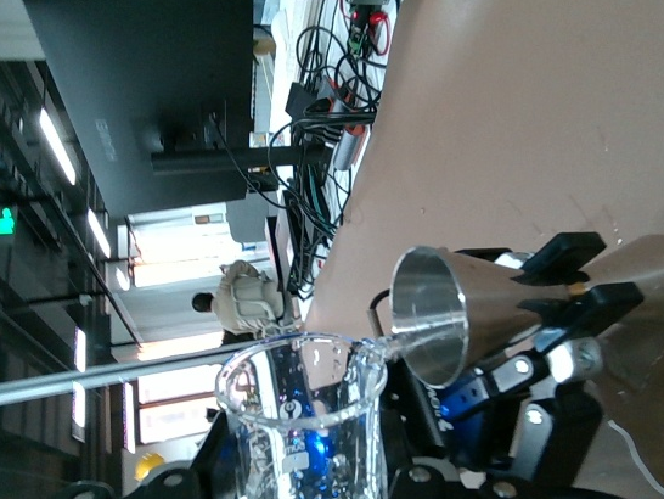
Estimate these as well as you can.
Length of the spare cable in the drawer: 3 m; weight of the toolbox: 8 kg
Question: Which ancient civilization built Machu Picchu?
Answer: The Inca

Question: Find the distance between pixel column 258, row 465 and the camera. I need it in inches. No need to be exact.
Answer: Close to 5 inches.

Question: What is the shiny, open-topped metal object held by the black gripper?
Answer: It is a metal cup.

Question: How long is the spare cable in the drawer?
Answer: The spare cable in the drawer is 3 m long.

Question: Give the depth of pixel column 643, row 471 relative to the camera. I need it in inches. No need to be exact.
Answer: Estimated at 11 inches.

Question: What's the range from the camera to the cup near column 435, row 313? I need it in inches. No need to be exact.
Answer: 8 inches from the camera.

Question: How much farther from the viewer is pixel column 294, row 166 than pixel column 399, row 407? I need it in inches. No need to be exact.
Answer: I'd say 28 inches.

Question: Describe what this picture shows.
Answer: A sideways view of a workspace shows a black gripper holding a metal cup next to a clear glass container, with a monitor, tangled cables and a seated person in the background.

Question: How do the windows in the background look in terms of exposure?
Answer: They are very bright and look washed out.

